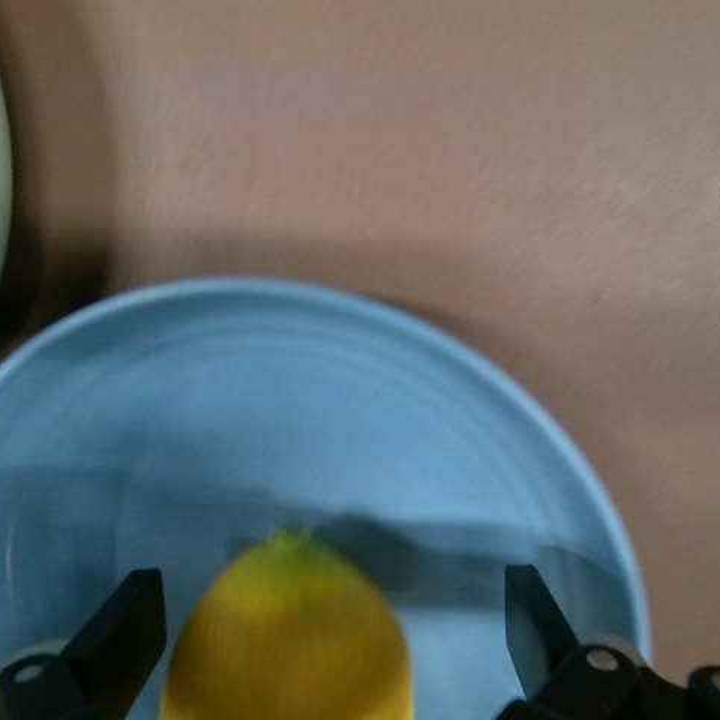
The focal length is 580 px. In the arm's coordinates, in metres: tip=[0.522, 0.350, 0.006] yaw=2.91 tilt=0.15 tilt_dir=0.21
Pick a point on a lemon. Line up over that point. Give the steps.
Lemon: pixel (288, 638)
Going straight down, the gripper lands at: (335, 573)
Gap right in the picture ≈ -0.005 m
Gap up in the picture ≈ 0.001 m
Picture right, in the arm's axes = (cos(yaw), sin(yaw)) = (cos(2.91), sin(2.91)) = (-0.973, 0.230)
Picture up, in the arm's axes = (-sin(yaw), cos(yaw)) = (-0.230, -0.973)
Move = gap right * picture right + gap up * picture up = -0.005 * (-0.973, 0.230) + 0.001 * (-0.230, -0.973) = (0.005, -0.002) m
New position = tip + move = (0.522, 0.350) + (0.005, -0.002) = (0.527, 0.348) m
Length of the move = sqrt(0.005^2 + (-0.002)^2) = 0.005 m
Lined up to begin with (within 0.02 m)? 0.005 < 0.02, so yes
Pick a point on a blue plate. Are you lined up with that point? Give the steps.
Blue plate: pixel (72, 435)
Going straight down, the gripper lands at: (335, 573)
Gap right in the picture ≈ -0.074 m
Gap up in the picture ≈ 0.039 m
Picture right, in the arm's axes = (cos(yaw), sin(yaw)) = (cos(2.91), sin(2.91)) = (-0.973, 0.230)
Picture up, in the arm's axes = (-sin(yaw), cos(yaw)) = (-0.230, -0.973)
Move = gap right * picture right + gap up * picture up = -0.074 * (-0.973, 0.230) + 0.039 * (-0.230, -0.973) = (0.063, -0.055) m
New position = tip + move = (0.522, 0.350) + (0.063, -0.055) = (0.585, 0.295) m
Length of the move = sqrt(0.063^2 + (-0.055)^2) = 0.084 m
Lined up (within 0.02 m)? 0.084 >= 0.02, so no
